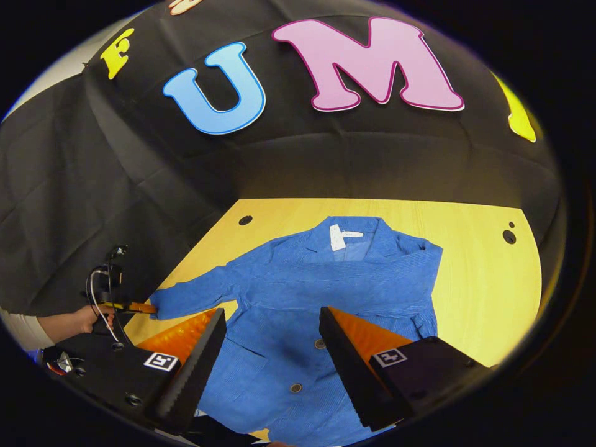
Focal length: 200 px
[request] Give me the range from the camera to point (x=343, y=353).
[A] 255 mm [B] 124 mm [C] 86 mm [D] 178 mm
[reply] C
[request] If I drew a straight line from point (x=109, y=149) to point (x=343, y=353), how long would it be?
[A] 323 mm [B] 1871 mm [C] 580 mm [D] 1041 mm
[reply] D
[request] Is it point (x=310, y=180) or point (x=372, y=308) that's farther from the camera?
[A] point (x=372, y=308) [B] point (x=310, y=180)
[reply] B
